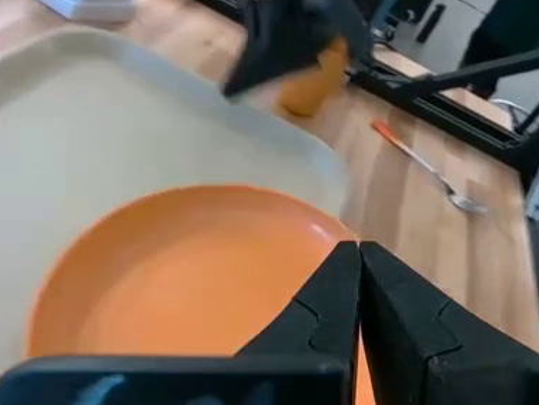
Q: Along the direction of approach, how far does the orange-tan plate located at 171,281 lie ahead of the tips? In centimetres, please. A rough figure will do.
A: ~22 cm
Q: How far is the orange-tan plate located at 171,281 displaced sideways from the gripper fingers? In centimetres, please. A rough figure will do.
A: 13 cm to the left
